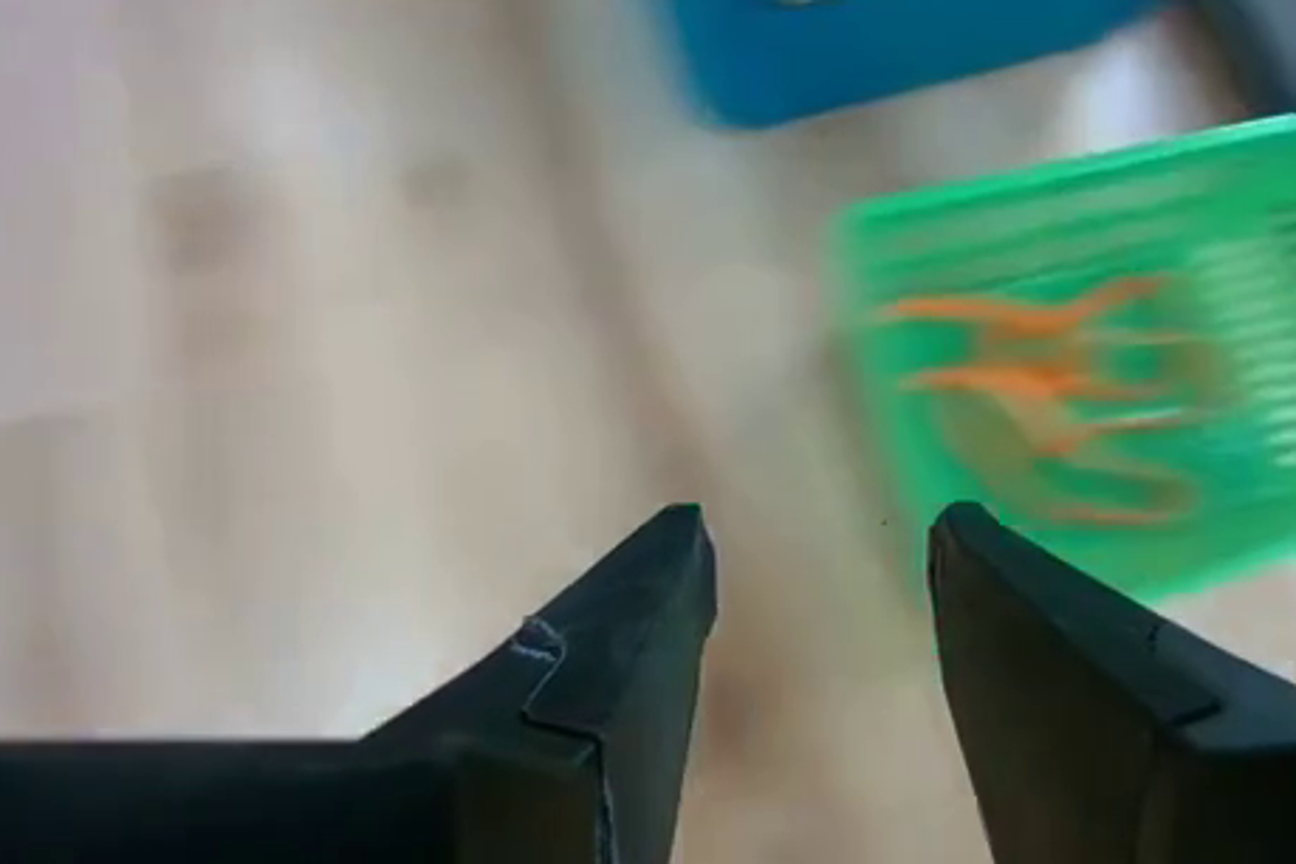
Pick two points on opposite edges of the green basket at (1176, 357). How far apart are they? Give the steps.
Real span ≈ 11.3 cm
Opposite edges: (1122, 151), (1229, 578)
Span in pixels = sqrt((1229 - 1122)^2 + (578 - 151)^2) = 440 px
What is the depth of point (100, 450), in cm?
24.1
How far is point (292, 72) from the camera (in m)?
0.281
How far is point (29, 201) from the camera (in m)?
0.257
